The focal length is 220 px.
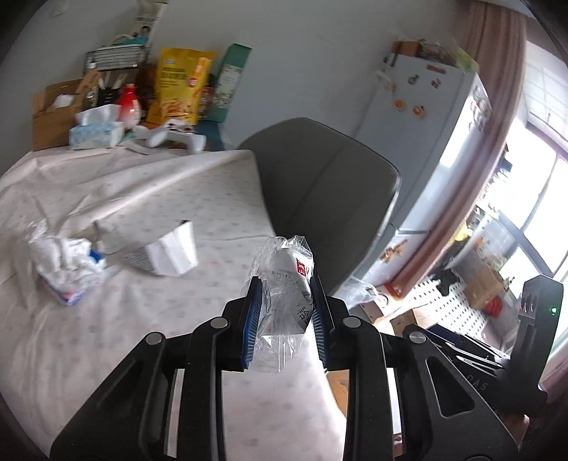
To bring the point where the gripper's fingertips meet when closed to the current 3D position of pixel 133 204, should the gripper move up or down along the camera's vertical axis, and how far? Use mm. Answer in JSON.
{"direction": "up", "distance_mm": 70}

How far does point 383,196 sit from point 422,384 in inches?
16.27

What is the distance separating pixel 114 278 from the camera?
0.594 feet

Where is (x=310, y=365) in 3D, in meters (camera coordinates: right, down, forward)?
(0.027, 0.142, 0.192)

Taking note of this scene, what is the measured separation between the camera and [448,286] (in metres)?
1.787

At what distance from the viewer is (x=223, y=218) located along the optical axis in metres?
0.331

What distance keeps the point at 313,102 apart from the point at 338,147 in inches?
23.10

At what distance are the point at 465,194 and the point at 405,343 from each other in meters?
1.328

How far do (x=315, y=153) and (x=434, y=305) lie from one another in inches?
69.79

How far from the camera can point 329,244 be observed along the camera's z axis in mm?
457

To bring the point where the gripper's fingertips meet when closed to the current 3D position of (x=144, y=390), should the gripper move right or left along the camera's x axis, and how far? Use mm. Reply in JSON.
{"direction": "left", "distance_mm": 40}

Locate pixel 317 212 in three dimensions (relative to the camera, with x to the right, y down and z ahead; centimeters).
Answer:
(8.0, -3.6, 51.8)

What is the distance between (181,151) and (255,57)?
0.629 meters

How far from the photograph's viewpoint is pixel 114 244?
0.212 metres

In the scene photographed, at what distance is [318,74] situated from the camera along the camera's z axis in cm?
85.8

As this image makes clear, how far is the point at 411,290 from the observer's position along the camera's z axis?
124.4cm

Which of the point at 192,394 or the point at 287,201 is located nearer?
the point at 192,394

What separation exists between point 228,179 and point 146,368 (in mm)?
423

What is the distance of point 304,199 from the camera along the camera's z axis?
56.0 centimetres

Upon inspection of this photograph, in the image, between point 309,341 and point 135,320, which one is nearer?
point 135,320

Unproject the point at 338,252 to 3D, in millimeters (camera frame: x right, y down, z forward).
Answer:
(109, 51, 427)

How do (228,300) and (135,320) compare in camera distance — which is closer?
(135,320)

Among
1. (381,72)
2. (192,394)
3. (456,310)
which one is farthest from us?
(456,310)

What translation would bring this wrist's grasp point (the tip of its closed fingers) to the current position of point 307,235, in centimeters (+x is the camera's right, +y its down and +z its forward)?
(5.7, -1.5, 39.3)

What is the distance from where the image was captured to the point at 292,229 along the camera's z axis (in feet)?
1.867

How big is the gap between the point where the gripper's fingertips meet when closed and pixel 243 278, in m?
0.137

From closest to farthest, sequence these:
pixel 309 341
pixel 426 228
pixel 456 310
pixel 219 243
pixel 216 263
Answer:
pixel 309 341, pixel 216 263, pixel 219 243, pixel 426 228, pixel 456 310
